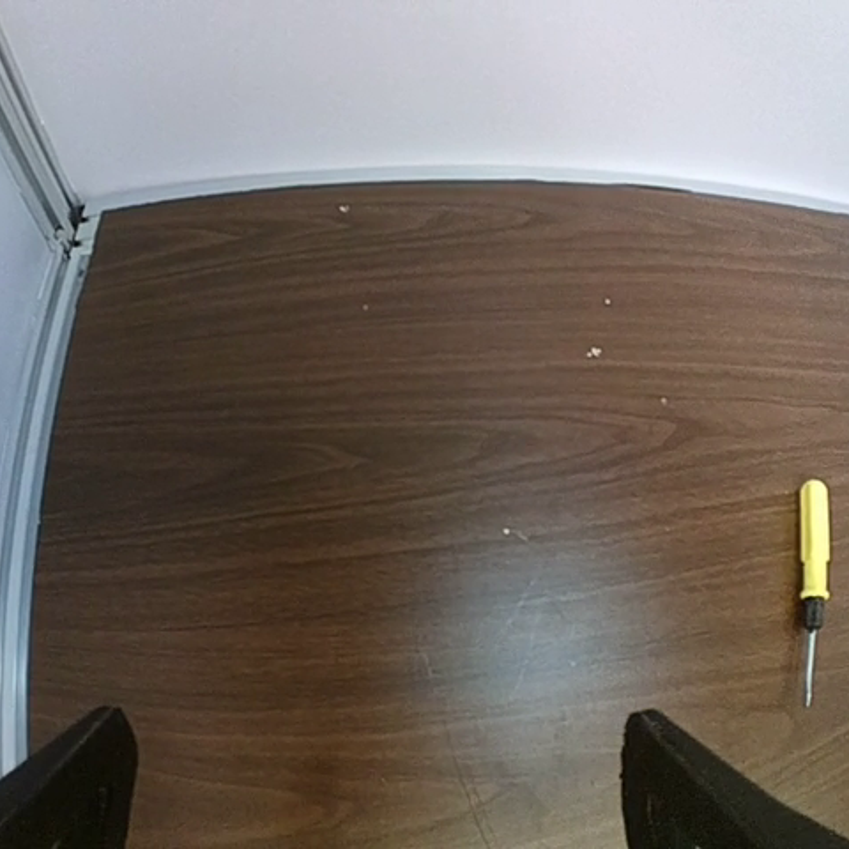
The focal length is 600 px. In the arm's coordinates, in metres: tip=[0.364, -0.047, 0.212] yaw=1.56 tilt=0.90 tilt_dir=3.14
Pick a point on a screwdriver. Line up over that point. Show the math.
Screwdriver: pixel (812, 494)
Going straight down, the gripper lands at: (379, 733)
Gap right in the picture ≈ 0.282 m
Gap up in the picture ≈ 0.120 m
Picture right, in the arm's axes = (cos(yaw), sin(yaw)) = (cos(1.56), sin(1.56)) = (0.011, 1.000)
Picture up, in the arm's axes = (-sin(yaw), cos(yaw)) = (-1.000, 0.011)
Move = gap right × picture right + gap up × picture up = 0.282 × (0.011, 1.000) + 0.120 × (-1.000, 0.011) = (-0.117, 0.283) m
Goal = tip + move = (0.364, -0.047) + (-0.117, 0.283) = (0.247, 0.236) m
Distance to move = √((-0.117)² + 0.283²) = 0.306 m
Lined up to begin with (within 0.02 m)? 0.306 ≥ 0.02, so no
